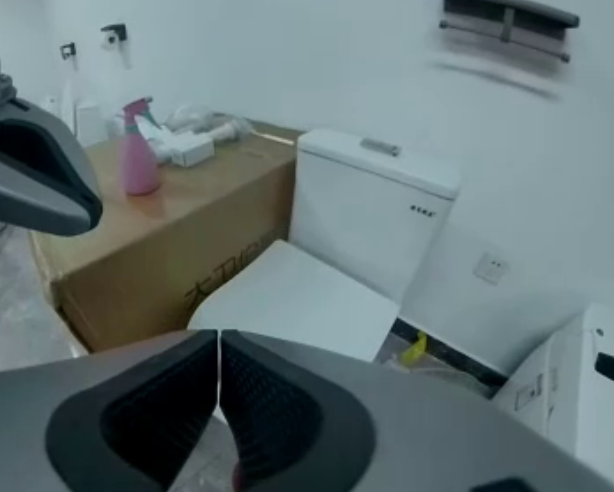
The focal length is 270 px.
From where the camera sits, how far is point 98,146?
680mm

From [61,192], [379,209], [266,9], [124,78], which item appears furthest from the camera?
[124,78]

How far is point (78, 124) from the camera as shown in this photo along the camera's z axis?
1.29 m

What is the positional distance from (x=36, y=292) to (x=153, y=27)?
1.51 meters

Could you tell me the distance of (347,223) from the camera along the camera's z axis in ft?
2.19

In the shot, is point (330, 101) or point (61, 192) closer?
point (61, 192)

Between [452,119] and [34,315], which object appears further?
[34,315]

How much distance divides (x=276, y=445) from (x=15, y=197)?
15.9cm

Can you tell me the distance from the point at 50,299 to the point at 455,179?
76.1cm

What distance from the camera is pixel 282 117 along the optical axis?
0.88m

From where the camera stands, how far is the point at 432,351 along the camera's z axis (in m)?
1.08

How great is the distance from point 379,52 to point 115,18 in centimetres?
162.8

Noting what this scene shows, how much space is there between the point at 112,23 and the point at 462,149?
1.99 meters

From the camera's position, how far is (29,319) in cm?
77.3

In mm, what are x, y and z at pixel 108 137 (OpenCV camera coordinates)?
(-1639, -901, 1695)

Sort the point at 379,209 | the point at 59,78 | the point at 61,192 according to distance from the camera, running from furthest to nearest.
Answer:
the point at 59,78 → the point at 379,209 → the point at 61,192

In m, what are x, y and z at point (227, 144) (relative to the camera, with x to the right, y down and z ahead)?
(-0.238, -0.317, 0.763)

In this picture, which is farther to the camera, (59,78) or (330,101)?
(59,78)

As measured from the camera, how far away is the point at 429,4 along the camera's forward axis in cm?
50.3

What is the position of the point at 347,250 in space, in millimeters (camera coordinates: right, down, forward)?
(103, 12, 705)

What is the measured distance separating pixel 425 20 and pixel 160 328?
0.97 m

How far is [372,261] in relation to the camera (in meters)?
0.68

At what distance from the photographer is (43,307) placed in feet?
2.75
